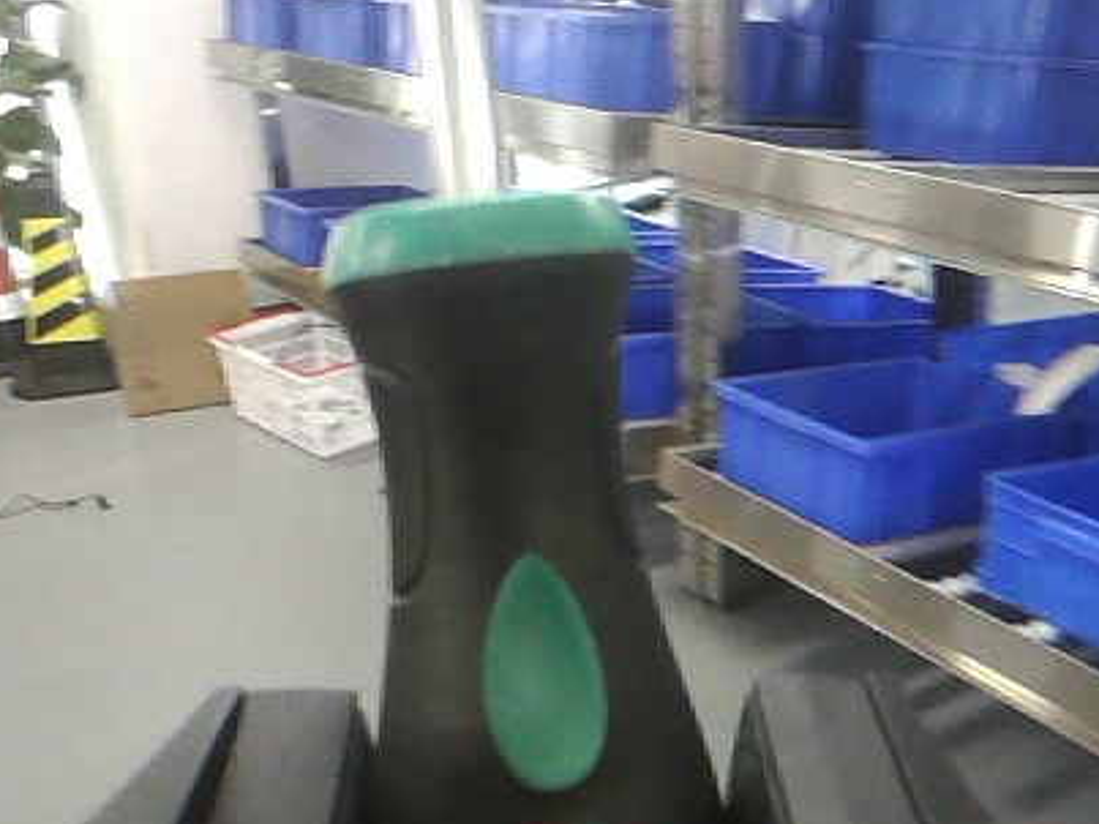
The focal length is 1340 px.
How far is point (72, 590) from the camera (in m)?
2.606
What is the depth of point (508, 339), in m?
0.110
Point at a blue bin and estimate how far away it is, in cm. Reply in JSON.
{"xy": [874, 451], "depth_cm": 181.8}
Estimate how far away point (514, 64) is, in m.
2.272
